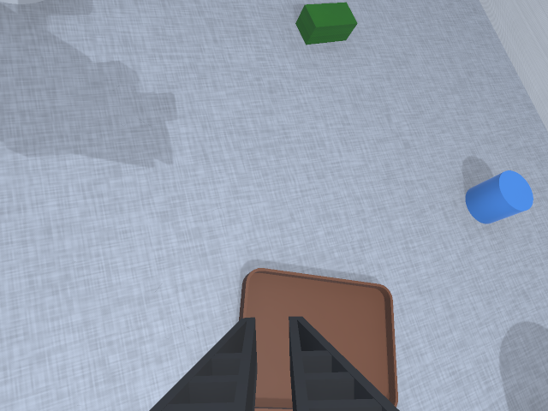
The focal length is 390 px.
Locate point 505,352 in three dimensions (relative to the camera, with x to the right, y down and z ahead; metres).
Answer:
(0.205, 0.130, 0.342)

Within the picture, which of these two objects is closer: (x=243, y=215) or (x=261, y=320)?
(x=261, y=320)

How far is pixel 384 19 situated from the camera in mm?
445

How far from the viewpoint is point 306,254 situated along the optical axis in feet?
1.018

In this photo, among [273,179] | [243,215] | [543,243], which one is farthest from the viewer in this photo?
[543,243]

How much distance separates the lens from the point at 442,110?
1.391 feet

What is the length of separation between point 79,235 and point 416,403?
0.911 ft

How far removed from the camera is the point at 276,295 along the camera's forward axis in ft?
0.942

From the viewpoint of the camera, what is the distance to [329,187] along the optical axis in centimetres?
33.9

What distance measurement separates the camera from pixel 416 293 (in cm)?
33.2

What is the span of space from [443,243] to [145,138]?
0.278m

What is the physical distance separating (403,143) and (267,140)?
146mm

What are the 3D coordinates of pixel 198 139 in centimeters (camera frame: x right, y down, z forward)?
(-6.1, -5.3, 31.3)

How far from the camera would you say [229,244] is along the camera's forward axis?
29.2 cm

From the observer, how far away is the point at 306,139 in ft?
1.146

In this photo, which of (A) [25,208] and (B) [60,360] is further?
(A) [25,208]

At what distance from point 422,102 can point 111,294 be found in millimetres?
357
